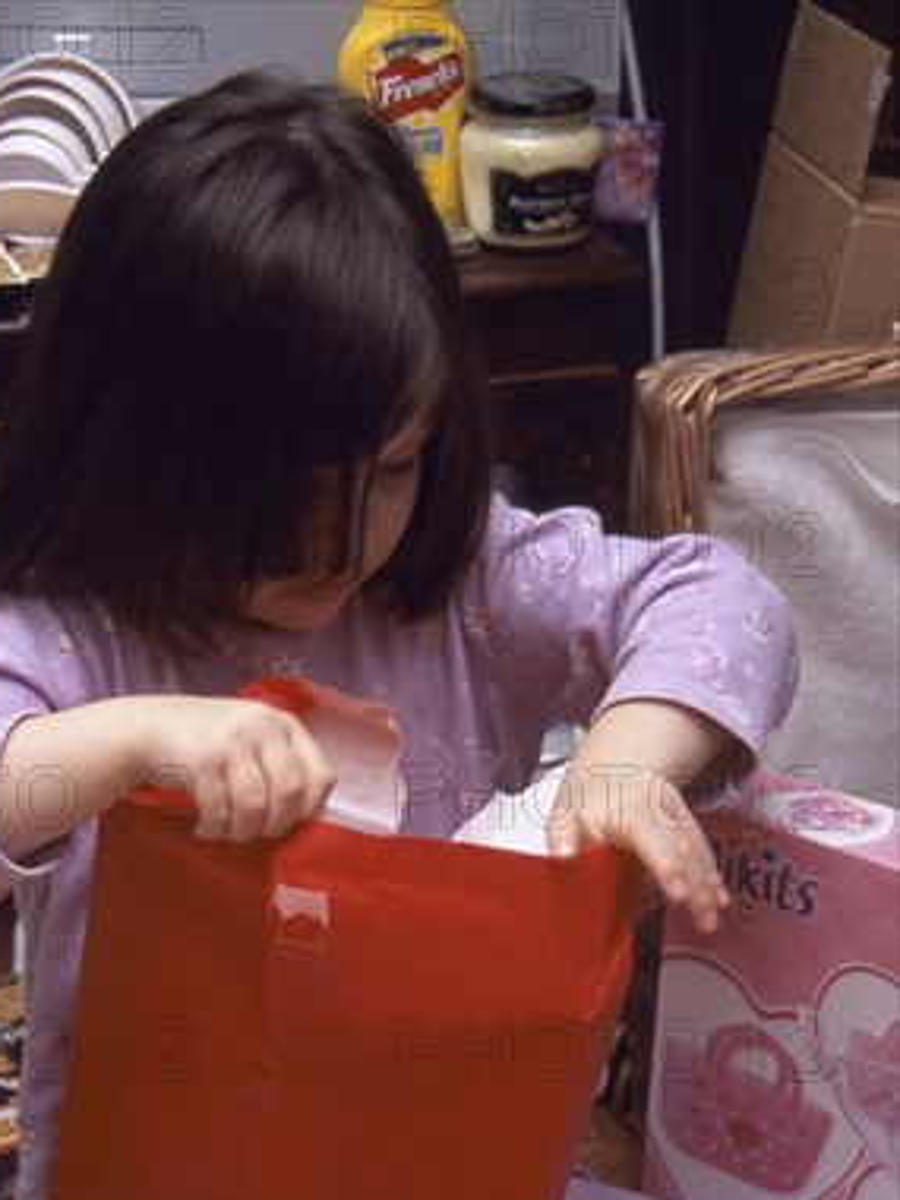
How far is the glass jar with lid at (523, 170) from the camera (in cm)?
247.7
